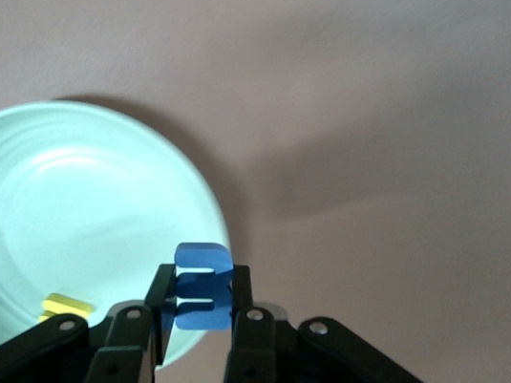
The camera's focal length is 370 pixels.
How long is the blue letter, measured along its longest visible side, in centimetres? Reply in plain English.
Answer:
Estimated 3.5 cm.
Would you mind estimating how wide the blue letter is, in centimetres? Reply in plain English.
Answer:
It's about 2.2 cm across.
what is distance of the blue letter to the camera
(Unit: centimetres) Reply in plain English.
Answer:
14.6 cm or so.
